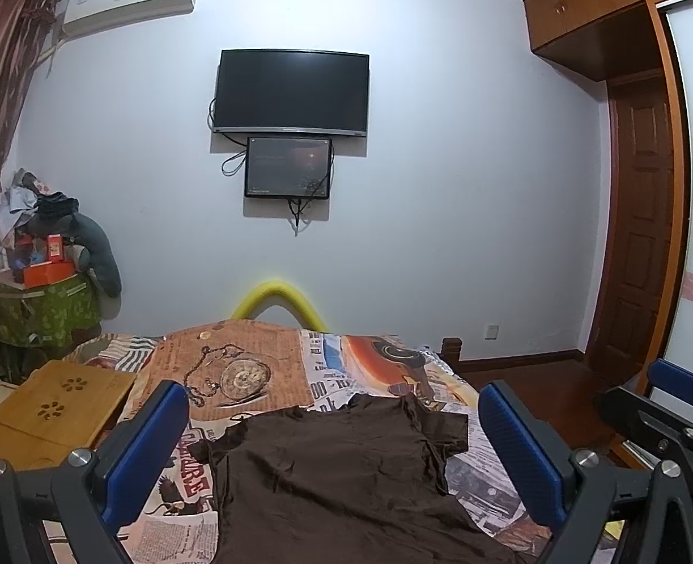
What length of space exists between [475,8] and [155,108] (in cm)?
192.0

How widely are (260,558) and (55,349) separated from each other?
1.53m

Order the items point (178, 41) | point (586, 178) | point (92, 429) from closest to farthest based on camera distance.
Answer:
1. point (92, 429)
2. point (178, 41)
3. point (586, 178)

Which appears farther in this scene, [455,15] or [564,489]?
[455,15]

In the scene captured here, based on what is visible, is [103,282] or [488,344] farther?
[488,344]

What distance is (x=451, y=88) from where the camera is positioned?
1627mm

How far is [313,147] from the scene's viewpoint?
1.53 meters

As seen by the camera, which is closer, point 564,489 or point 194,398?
point 564,489

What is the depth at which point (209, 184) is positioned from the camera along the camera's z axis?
1571 millimetres

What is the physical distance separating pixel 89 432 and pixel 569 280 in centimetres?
256.2

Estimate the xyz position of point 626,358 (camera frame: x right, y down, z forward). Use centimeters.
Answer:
(181.7, 48.4, 167.8)

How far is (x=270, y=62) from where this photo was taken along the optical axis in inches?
55.26

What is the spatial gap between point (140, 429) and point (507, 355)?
2.33 meters

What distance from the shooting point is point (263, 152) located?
150.3 cm

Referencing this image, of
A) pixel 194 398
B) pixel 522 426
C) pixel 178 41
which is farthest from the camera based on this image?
pixel 178 41

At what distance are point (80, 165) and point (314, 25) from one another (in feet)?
4.77

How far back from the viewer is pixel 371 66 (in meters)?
1.54

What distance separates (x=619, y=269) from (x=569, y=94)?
120.2 cm

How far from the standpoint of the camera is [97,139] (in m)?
1.40

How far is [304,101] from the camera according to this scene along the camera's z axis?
1.48m

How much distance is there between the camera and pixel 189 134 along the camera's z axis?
1493 mm

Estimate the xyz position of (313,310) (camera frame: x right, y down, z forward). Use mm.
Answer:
(-171, 146, 1786)

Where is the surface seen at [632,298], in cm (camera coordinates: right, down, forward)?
(183.9, 10.2, 168.3)
